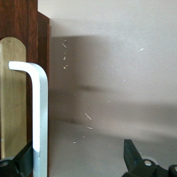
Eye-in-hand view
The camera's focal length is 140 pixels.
**Question:** The white loop handle @ (40, 110) is how far from the camera? In cm, please.
**Answer:** approx. 12.5 cm

**Question:** By what amount is the spot at pixel (92, 39) deeper than the spot at pixel (141, 160)? In cm, please.
**Answer:** approx. 14.5 cm

**Question:** Checking: how far is the spot at pixel (142, 148) from my camera right now? In cm, please.
**Answer:** approx. 24.1 cm

